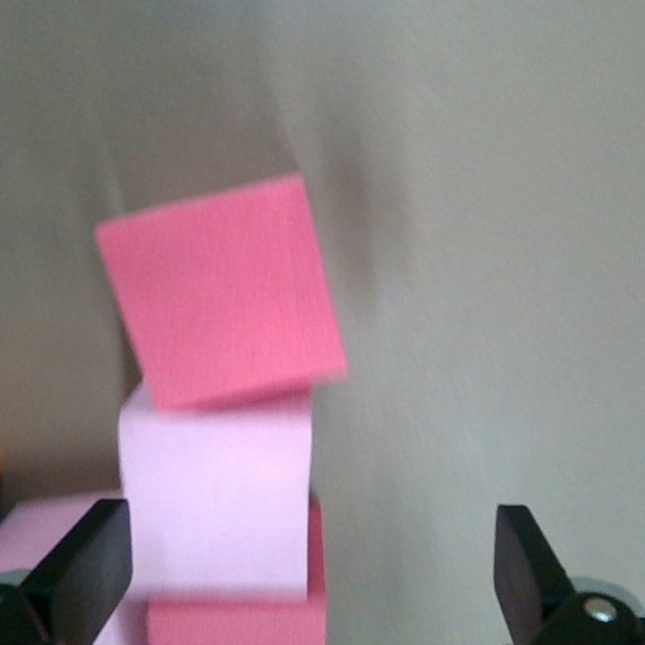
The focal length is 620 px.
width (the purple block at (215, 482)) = 0.054 m
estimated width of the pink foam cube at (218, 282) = 0.057 m
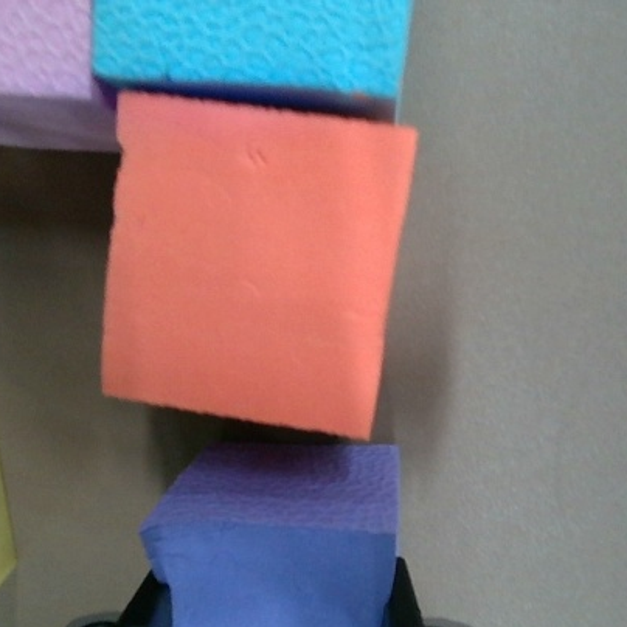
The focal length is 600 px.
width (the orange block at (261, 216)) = 0.056 m
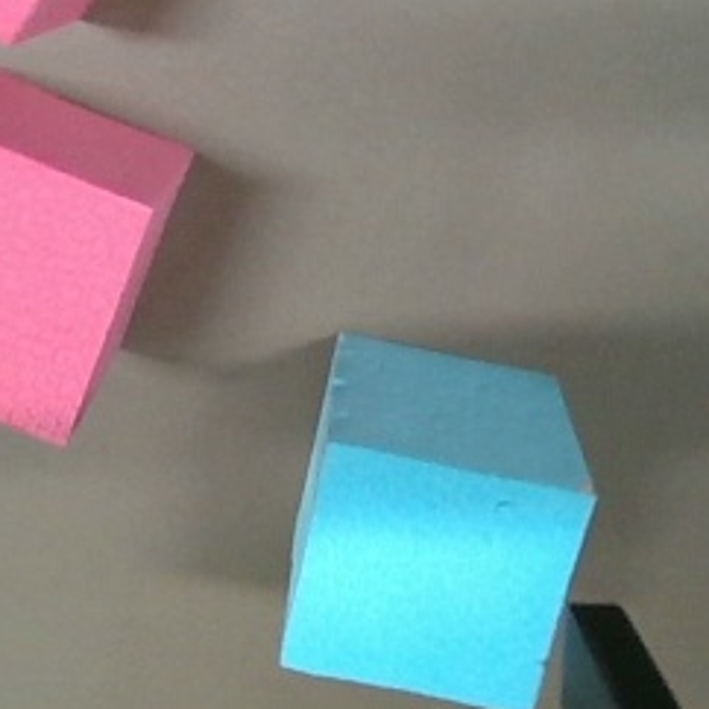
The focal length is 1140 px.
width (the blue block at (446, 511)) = 0.061 m
